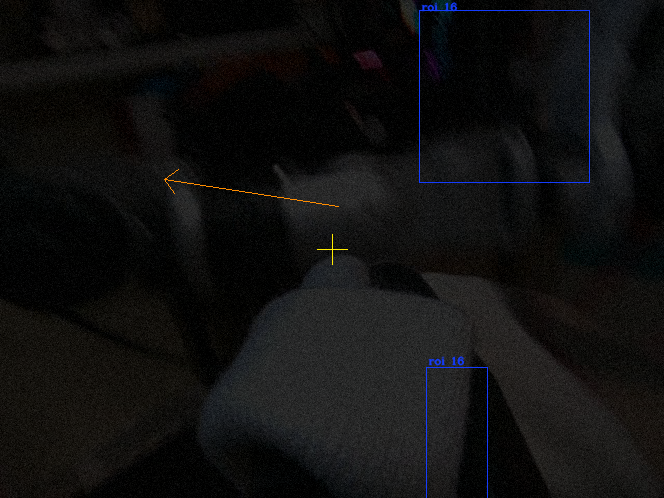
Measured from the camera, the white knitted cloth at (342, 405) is 5.2 cm away.
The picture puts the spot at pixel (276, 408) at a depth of 5.3 cm.
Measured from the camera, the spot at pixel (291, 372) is 5.5 cm away.
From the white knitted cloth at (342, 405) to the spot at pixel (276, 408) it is 0.8 cm.
